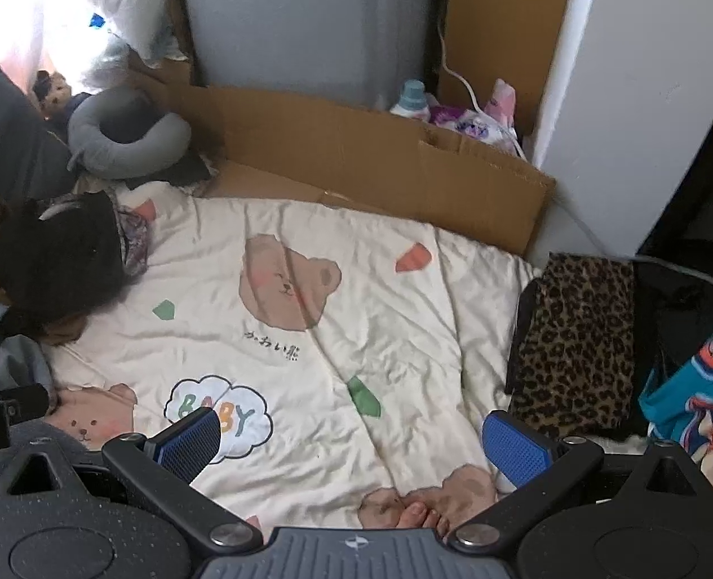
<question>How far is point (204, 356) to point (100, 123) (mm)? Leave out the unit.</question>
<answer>617</answer>
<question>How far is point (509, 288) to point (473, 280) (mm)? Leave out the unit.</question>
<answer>67</answer>
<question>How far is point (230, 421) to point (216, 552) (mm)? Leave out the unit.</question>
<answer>591</answer>
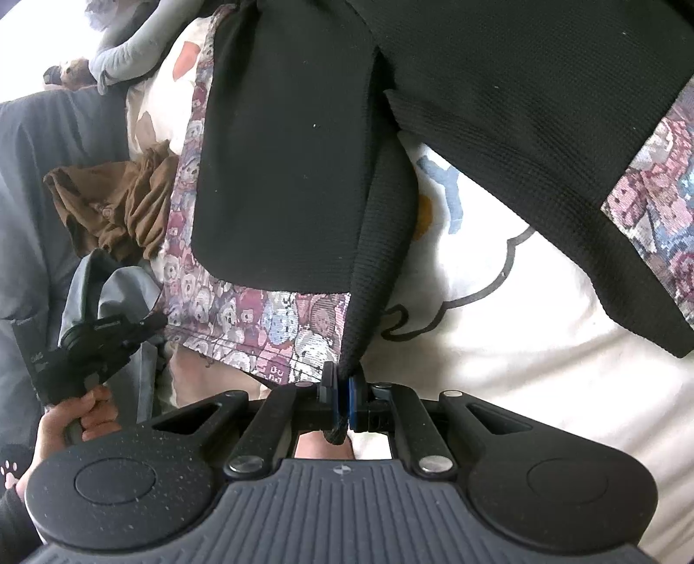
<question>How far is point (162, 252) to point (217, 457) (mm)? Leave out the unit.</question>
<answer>422</answer>
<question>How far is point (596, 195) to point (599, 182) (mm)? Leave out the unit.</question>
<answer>6</answer>
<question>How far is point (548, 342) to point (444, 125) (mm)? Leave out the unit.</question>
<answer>113</answer>
